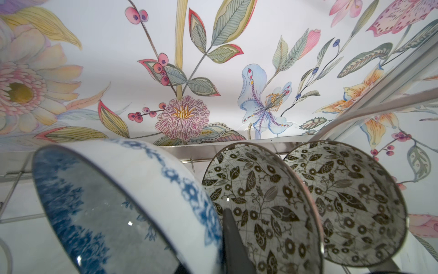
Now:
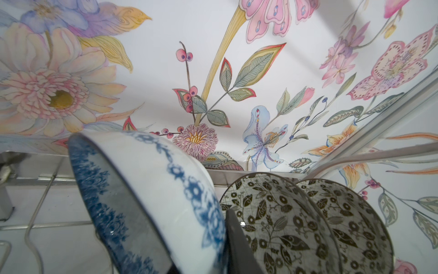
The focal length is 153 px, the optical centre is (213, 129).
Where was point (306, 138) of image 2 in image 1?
[317, 94]
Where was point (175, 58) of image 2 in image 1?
[126, 21]
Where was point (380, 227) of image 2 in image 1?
[394, 189]
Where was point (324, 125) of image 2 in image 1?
[338, 76]
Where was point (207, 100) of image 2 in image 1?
[183, 67]
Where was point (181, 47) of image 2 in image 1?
[129, 5]
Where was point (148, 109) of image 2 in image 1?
[118, 89]
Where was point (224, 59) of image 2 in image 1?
[190, 10]
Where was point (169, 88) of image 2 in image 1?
[133, 60]
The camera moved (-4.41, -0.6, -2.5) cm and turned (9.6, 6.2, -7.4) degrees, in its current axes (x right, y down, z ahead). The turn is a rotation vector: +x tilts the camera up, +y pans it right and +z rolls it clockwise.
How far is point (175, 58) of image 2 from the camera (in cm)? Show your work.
In image 1: (126, 21)
Lens distortion: small, but non-square pixels can throw off triangulation
Depth ≈ 17.8 cm
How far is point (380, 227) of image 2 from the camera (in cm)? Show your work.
In image 1: (394, 189)
Lens distortion: small, but non-square pixels can throw off triangulation
Depth ≈ 16.2 cm
